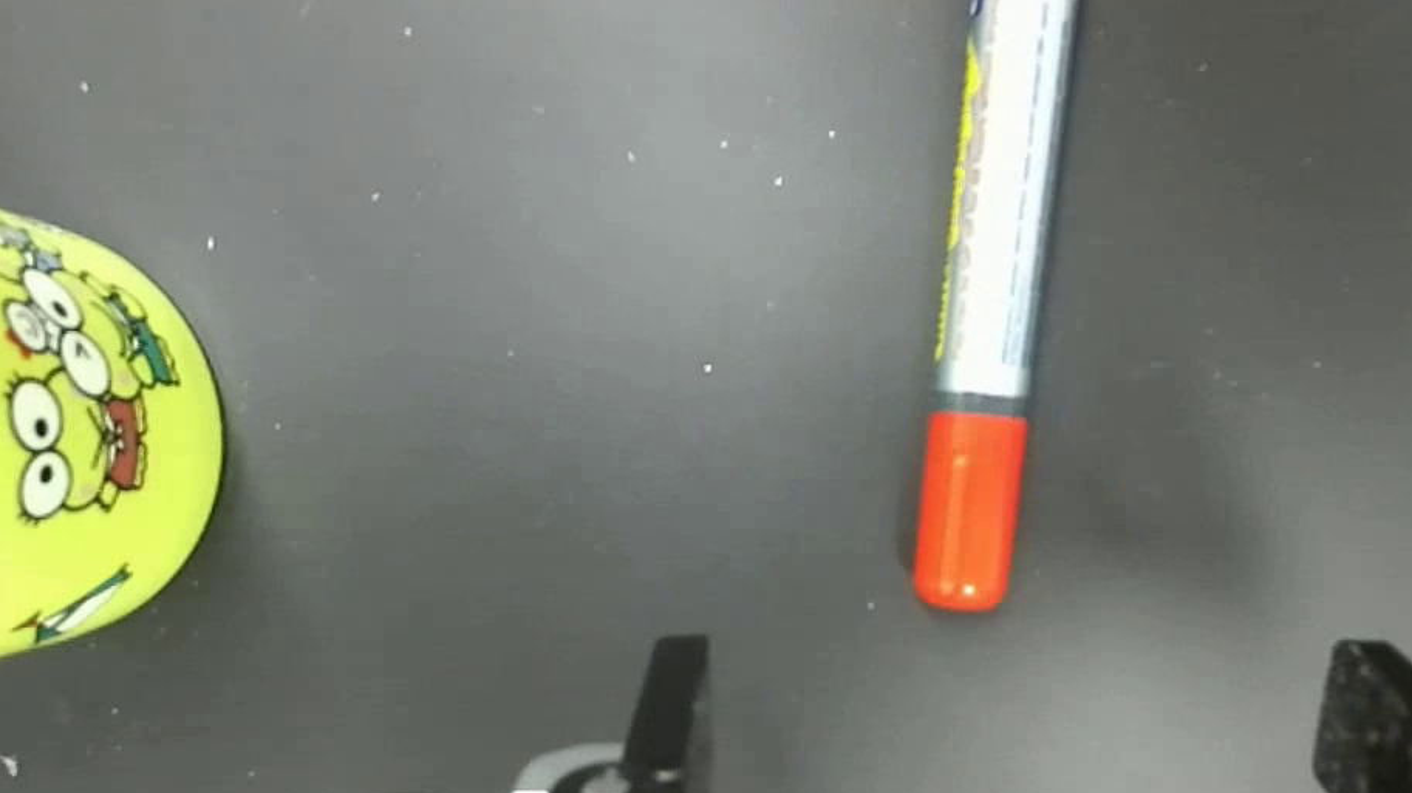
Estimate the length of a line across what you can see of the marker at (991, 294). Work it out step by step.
Physical span ~ 1.8 cm
Edge pixels: (941, 289), (1040, 300)
Span in pixels = sqrt((1040 - 941)**2 + (300 - 289)**2) = 100 px
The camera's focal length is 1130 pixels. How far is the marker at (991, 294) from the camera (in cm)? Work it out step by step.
Distance from the camera = focal length * physical span / span in pixels = 1130 * 1.8 / 100 = 20.3 cm
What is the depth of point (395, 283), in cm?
22.4
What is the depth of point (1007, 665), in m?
0.23
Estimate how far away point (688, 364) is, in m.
0.22
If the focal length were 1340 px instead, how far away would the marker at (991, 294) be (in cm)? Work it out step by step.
Distance from the camera = focal length * physical span / span in pixels = 1340 * 1.8 / 100 = 24.1 cm
